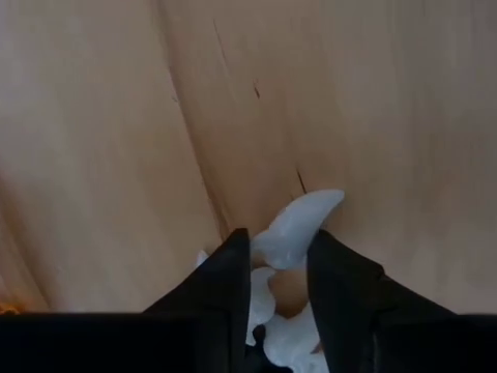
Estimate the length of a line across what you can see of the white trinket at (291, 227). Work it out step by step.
Actual size ~ 2.8 cm
Opposite edges: (268, 263), (316, 191)
Size in pixels = sqrt((316 - 268)**2 + (263 - 191)**2) = 87 px
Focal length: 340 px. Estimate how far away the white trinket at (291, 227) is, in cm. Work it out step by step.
Distance from the camera = focal length * actual size / size in pixels = 340 * 2.8 / 87 = 10.9 cm
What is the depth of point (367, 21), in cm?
9.2
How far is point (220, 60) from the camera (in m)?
0.099
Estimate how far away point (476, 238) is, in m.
0.107
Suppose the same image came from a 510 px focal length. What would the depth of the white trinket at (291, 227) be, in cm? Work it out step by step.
Distance from the camera = focal length * actual size / size in pixels = 510 * 2.8 / 87 = 16.4 cm
